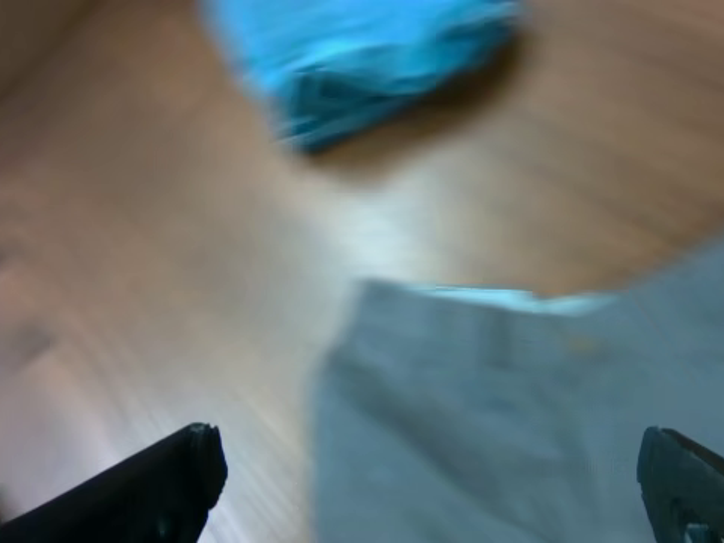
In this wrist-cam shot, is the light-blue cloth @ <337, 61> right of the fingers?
no
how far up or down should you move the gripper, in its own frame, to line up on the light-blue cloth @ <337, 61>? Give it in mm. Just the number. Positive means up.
61
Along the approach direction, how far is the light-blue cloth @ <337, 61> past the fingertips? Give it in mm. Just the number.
367
